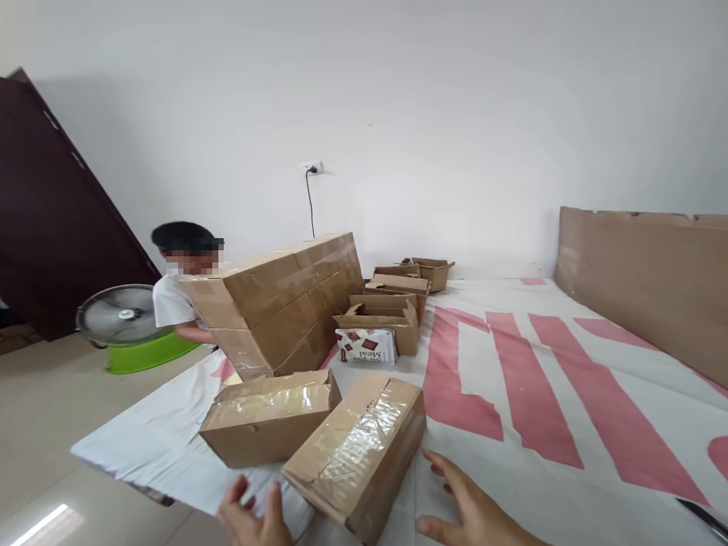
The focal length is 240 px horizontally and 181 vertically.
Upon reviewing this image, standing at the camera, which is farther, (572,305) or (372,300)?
(572,305)

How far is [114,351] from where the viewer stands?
1.872 metres

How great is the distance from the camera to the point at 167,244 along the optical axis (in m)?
1.036

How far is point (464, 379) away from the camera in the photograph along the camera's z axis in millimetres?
557

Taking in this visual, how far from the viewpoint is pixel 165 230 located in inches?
38.50

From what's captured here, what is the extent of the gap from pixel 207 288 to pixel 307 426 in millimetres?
357

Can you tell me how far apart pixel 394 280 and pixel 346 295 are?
0.680 feet

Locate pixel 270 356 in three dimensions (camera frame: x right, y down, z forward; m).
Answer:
(-0.199, 0.235, 0.507)

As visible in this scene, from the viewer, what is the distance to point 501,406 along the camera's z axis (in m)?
0.474

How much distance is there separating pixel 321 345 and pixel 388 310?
0.244m

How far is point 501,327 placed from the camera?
29.59 inches

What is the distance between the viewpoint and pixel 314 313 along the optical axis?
2.210ft

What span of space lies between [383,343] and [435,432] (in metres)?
0.263

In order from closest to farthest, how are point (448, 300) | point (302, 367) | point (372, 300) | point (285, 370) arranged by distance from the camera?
point (285, 370), point (302, 367), point (372, 300), point (448, 300)

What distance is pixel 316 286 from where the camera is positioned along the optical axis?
0.700 meters

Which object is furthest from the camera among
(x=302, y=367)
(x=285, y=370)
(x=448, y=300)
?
(x=448, y=300)

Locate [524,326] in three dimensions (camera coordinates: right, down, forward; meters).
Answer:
(0.523, 0.227, 0.750)

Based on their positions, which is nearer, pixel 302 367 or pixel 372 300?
pixel 302 367

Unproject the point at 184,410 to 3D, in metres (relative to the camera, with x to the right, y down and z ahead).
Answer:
(-0.467, 0.473, 0.620)

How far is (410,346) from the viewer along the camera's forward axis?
66.0 cm

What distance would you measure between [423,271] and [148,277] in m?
2.685

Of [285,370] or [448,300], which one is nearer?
[285,370]

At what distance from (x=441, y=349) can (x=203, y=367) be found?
76.9 centimetres
